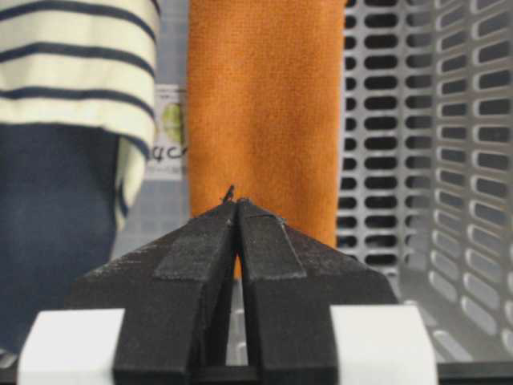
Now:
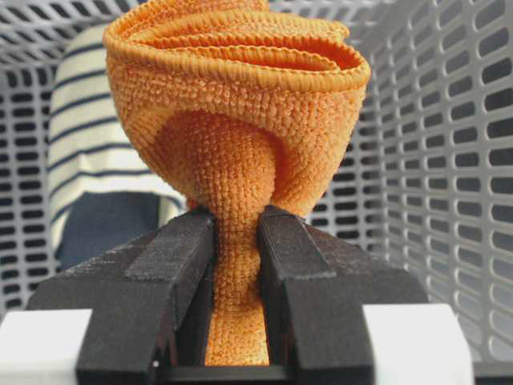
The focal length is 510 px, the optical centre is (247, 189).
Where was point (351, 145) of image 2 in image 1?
[394, 80]
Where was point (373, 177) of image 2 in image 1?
[421, 126]
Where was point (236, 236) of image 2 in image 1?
out of view
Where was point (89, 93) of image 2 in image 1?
out of view
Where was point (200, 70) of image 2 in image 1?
out of view
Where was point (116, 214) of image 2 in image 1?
[49, 159]
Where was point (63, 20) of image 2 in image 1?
out of view
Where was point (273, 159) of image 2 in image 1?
out of view
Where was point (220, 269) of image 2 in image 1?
out of view
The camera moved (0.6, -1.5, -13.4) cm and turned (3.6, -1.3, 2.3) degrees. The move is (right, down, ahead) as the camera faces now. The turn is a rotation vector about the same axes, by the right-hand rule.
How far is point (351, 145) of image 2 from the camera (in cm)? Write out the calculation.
Same point in image 1: (394, 80)
Lens distortion: small
Corrected for the turn = (394, 80) rotated by (-3.6, 1.3, -2.3) degrees = (401, 107)
Parallax in x = 401 - 351 = 50 px
Pixels from centre = 401 - 247 = 154 px
Depth = (focal length * move right - pixels from centre * move ahead) / parallax = (510 * 0.6 - 154 * (-13.4)) / 50 = (306 - (-2063.6)) / 50 = 2369.6 / 50 = 47.4 cm
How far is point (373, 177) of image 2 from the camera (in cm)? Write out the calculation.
Same point in image 1: (421, 126)
Lens distortion: small
Corrected for the turn = (421, 126) rotated by (-3.6, 1.3, -2.3) degrees = (431, 151)
Parallax in x = 431 - 373 = 58 px
Pixels from centre = 431 - 247 = 184 px
Depth = (focal length * move right - pixels from centre * move ahead) / parallax = (510 * 0.6 - 184 * (-13.4)) / 58 = (306 - (-2465.6)) / 58 = 2771.6 / 58 = 47.8 cm
